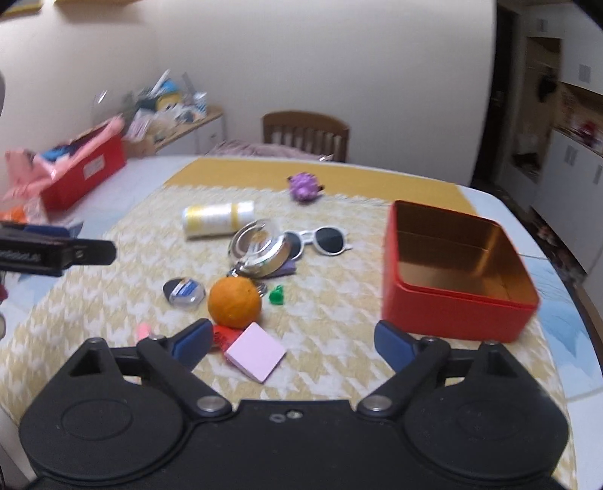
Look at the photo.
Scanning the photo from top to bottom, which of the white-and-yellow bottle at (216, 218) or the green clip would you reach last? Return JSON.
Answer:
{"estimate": "the green clip"}
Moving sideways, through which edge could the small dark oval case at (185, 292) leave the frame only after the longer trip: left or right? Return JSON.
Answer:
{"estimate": "right"}
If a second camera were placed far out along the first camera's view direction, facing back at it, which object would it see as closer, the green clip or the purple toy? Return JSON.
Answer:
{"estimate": "the purple toy"}
